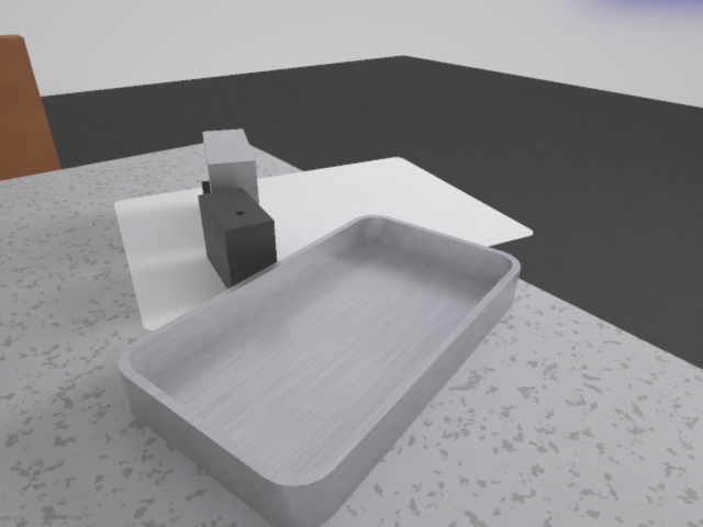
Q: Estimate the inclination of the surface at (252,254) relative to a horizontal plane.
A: about 90 degrees
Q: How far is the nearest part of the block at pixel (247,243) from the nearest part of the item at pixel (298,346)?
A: about 13 millimetres
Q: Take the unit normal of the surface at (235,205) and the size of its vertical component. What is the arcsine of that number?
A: about 90 degrees
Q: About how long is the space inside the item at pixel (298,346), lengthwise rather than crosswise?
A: about 276 millimetres
